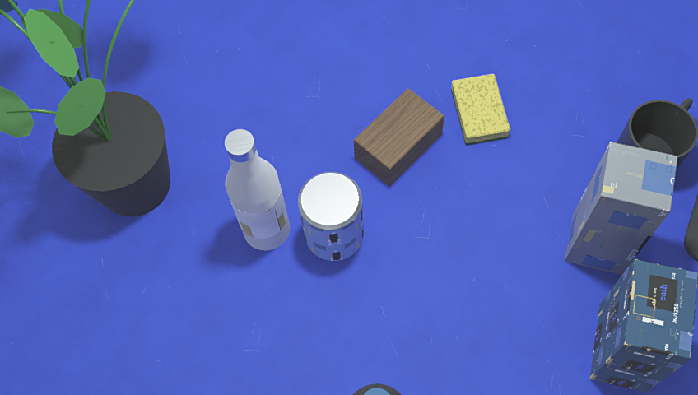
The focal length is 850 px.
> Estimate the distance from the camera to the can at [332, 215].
0.969 meters.
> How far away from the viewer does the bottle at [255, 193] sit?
0.935 meters.
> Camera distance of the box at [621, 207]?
0.889 meters.
